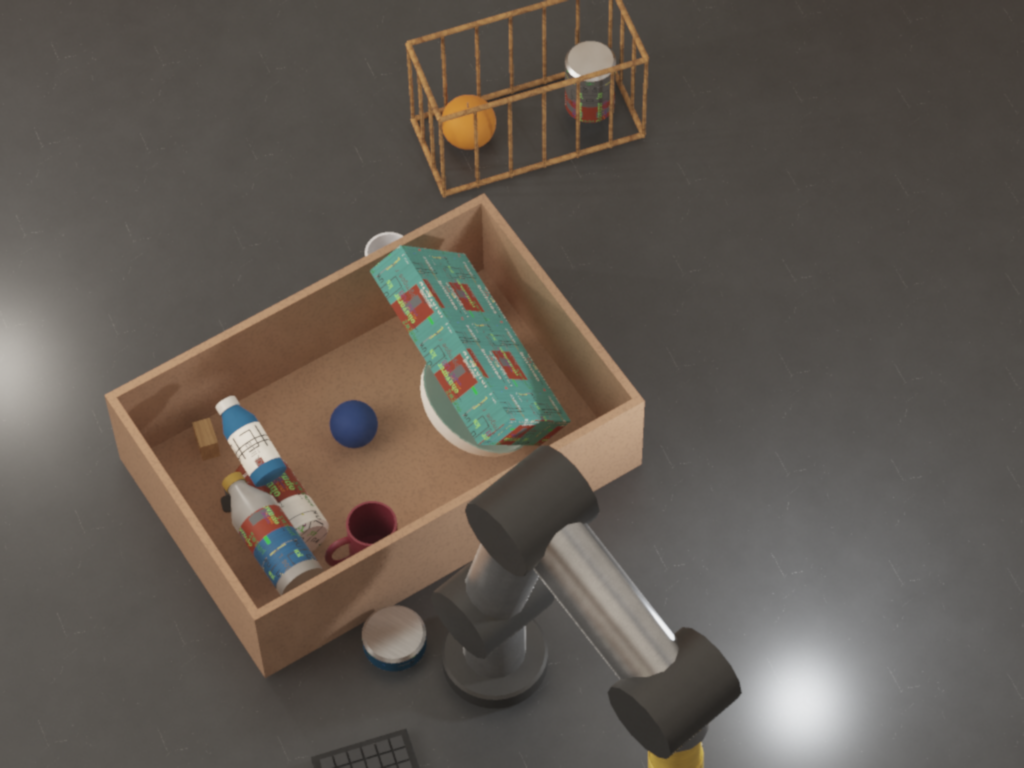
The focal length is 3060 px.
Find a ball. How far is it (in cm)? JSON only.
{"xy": [353, 424], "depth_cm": 418.0}
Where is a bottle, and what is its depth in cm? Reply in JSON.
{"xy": [270, 535], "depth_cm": 401.6}
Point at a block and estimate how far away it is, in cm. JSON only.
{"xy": [206, 439], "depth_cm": 419.8}
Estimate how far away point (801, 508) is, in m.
4.177
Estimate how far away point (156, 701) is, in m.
4.040
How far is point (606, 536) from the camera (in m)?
4.159
